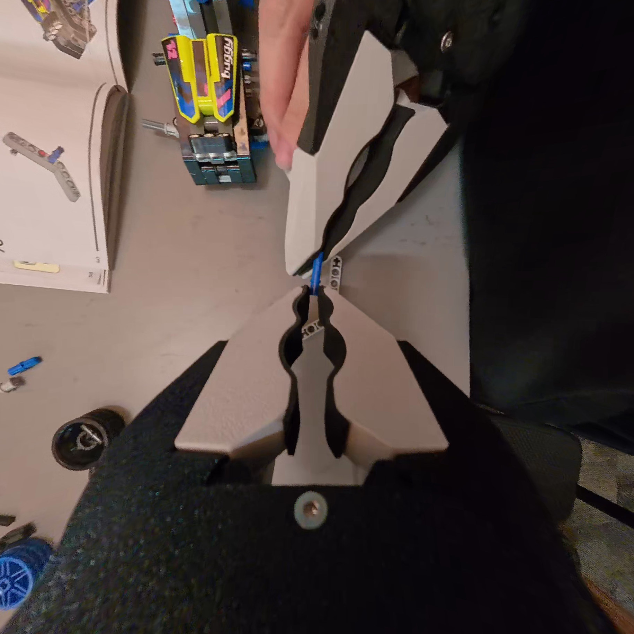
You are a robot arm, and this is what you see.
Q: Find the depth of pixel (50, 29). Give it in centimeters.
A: Roughly 16.8 cm from the viewpoint.
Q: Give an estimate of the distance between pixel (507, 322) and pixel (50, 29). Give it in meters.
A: 0.341 m
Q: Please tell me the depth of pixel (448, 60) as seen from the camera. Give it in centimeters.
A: 11.0 cm or so.
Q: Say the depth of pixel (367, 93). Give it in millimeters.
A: About 106 mm from the camera.
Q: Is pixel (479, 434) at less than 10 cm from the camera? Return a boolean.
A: true
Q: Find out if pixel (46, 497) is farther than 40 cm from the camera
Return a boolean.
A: false
